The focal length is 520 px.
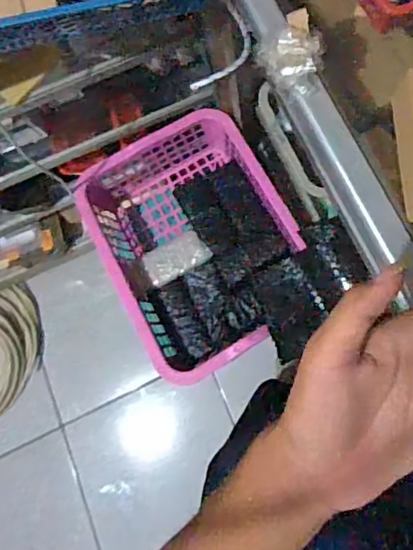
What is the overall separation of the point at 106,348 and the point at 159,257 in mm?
604

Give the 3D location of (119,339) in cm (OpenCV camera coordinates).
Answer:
(-22.2, 15.0, 153.0)

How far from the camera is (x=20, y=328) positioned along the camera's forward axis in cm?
150.0

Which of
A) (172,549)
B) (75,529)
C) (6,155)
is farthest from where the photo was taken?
(75,529)

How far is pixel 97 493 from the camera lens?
1.530m

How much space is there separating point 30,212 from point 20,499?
0.716m

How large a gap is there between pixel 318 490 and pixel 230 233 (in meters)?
0.713

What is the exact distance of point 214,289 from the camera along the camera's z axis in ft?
3.209

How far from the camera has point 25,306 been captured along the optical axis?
58.86 inches

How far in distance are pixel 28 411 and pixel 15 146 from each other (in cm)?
79.1

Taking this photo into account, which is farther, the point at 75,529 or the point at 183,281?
the point at 75,529

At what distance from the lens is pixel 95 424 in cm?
153.2

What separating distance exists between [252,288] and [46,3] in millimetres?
629

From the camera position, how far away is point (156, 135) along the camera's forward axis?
3.262 feet

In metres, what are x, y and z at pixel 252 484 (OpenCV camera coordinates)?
(0.028, 0.110, 0.326)

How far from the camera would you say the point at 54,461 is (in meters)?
1.504

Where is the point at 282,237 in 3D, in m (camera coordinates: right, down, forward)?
(0.142, -0.073, 0.964)

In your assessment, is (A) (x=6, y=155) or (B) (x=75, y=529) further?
(B) (x=75, y=529)

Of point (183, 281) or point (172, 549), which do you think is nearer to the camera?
point (172, 549)

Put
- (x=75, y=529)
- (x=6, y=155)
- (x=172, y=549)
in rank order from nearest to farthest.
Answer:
(x=172, y=549)
(x=6, y=155)
(x=75, y=529)

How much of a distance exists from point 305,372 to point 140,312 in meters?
0.667

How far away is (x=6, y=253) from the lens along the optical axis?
1304 mm

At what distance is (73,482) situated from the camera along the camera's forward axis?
150.9cm
